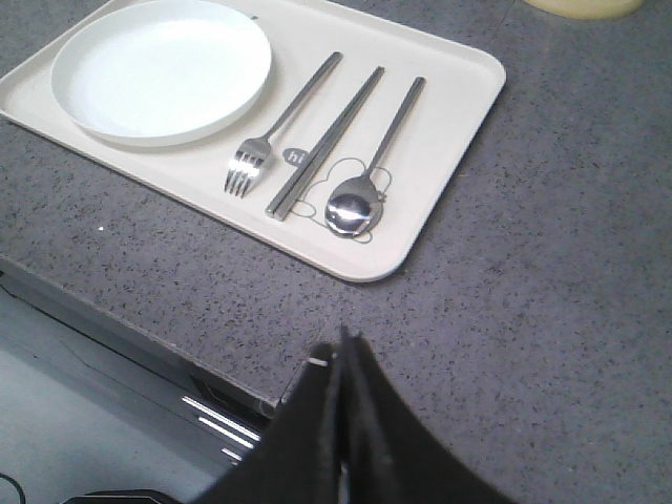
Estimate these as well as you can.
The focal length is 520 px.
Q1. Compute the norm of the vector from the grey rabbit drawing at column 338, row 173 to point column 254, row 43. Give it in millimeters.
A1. 161 millimeters

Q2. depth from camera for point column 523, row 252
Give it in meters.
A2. 0.358 meters

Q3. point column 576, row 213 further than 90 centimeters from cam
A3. No

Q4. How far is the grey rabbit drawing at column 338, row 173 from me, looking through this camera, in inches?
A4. 15.6 inches

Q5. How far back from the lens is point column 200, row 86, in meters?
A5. 0.447 meters

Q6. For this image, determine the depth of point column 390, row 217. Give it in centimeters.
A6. 37.3 centimeters

